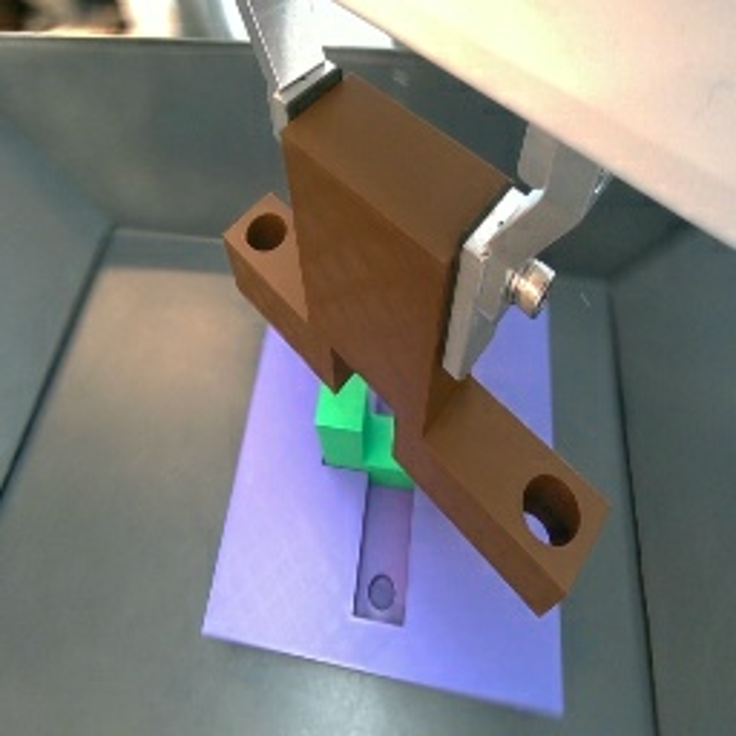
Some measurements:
[request] the depth at the point at (199,573) (mm)? A rough figure will do. Don't use digits.
[reply] three hundred fifty-nine millimetres
[request] What's the camera's distance to the point at (136,383) (mm)? A rough figure will do. Don't use digits.
[reply] four hundred twenty-six millimetres
[request] Judging by depth only, is the point at (662,441) nearer to the viewer than the point at (214,127)? Yes or no?
[reply] yes
